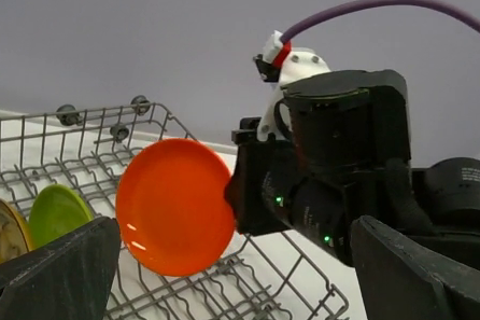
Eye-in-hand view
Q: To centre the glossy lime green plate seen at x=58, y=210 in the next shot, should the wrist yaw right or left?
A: Left.
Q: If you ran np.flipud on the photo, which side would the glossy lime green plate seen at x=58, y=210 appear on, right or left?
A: Left.
